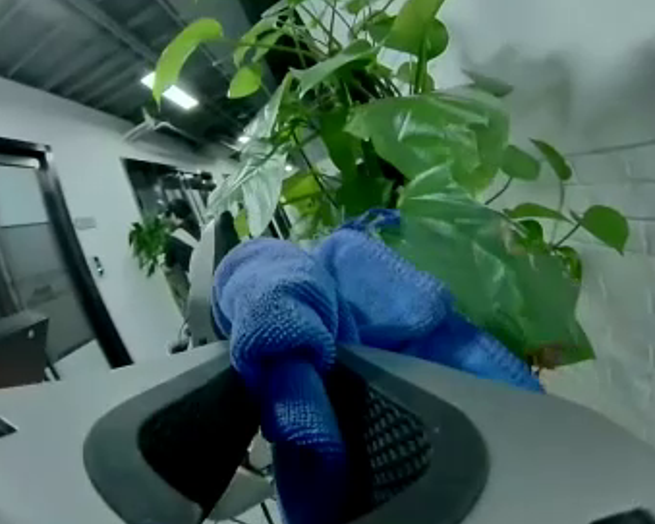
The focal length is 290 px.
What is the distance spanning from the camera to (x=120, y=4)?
1558 millimetres

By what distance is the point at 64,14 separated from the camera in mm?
1308

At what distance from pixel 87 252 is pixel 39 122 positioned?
149.2 cm

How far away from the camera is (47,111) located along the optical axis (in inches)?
80.66

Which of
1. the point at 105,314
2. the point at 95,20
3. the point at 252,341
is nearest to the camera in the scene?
the point at 252,341

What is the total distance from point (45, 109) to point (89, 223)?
1405mm

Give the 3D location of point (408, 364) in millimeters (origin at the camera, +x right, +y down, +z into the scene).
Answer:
(24, 31, 89)

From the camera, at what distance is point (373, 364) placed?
9.0 centimetres

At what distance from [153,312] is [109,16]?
10.521ft

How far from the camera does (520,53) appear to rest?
0.429m

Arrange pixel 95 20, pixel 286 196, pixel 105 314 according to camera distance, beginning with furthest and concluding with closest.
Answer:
pixel 105 314, pixel 95 20, pixel 286 196

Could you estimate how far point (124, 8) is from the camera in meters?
1.626

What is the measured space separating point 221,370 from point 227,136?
216.67 inches

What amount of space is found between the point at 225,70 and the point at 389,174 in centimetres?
378.1

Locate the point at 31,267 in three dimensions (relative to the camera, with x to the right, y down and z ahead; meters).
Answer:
(-2.451, 0.199, 1.801)

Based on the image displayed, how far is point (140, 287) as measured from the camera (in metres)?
3.059

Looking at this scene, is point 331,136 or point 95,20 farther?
point 95,20

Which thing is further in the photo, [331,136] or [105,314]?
[105,314]

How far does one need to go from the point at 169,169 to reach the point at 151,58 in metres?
2.090

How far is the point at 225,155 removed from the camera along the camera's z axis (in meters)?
5.033

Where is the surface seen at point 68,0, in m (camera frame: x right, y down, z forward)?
(-2.094, -1.993, 1.200)

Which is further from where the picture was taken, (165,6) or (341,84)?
(165,6)

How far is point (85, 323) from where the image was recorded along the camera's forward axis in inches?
89.23
